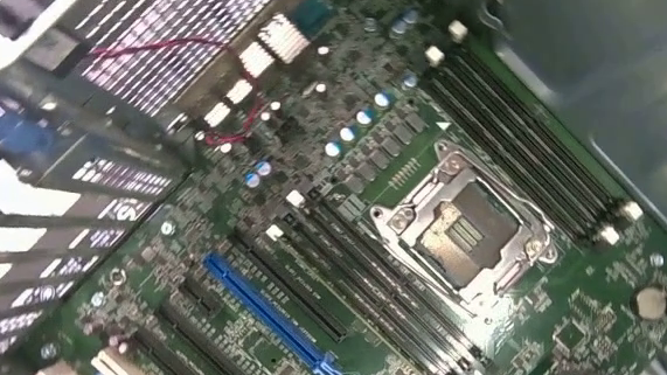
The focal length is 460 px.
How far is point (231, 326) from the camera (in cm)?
27.5
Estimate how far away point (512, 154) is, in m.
0.280
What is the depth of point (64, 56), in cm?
13.8
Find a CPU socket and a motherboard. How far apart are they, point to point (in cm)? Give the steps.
CPU socket: at (463, 230), depth ≈ 28.0 cm
Motherboard: at (409, 236), depth ≈ 27.2 cm
Gap in the image plane ≈ 3.4 cm
Depth gap = 28.0 - 27.2 = 0.8 cm
Distance = sqrt(gap in the image plane^2 + depth gap^2) = sqrt(3.4^2 + 0.8^2) = 3.5 cm
